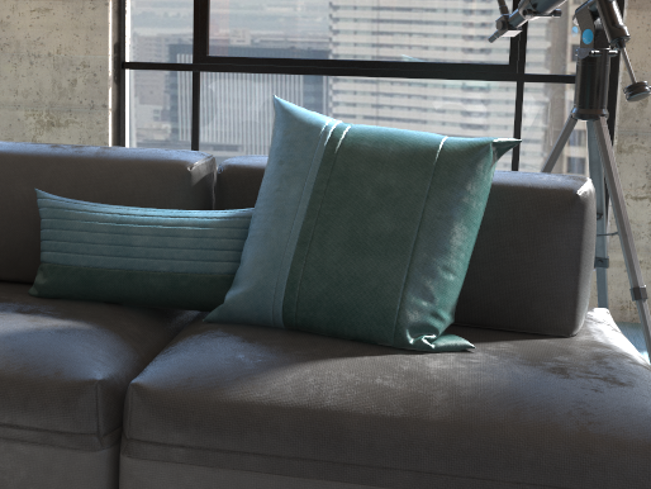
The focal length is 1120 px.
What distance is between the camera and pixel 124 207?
2.45m

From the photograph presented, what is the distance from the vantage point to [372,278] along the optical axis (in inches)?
85.2

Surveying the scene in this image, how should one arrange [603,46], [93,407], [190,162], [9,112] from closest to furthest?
[93,407]
[190,162]
[603,46]
[9,112]

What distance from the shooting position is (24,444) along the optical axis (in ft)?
6.74

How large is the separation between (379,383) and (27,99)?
2577 mm

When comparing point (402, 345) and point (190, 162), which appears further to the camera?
point (190, 162)

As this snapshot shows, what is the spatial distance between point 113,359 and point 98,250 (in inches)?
12.7

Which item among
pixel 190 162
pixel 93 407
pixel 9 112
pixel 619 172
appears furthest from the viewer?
pixel 9 112

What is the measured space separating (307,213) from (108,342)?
0.47 meters

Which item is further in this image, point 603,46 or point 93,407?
point 603,46

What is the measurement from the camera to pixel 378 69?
157 inches

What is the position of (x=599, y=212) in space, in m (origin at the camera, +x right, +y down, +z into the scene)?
(0.81, -0.10, 3.45)

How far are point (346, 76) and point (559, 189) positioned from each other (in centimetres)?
176

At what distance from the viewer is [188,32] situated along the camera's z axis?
4.07m

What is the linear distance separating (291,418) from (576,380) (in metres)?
0.51

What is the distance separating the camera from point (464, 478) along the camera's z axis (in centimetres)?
192

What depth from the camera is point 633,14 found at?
12.3 feet

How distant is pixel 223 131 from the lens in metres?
4.12

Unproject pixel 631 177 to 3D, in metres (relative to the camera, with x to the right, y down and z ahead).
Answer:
(1.01, -0.22, 3.86)

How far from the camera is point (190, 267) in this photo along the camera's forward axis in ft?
7.75

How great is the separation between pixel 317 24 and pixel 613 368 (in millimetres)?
2164

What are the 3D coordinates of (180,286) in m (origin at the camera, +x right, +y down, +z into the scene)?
(-0.31, 0.09, 2.37)

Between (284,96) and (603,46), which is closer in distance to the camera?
(603,46)
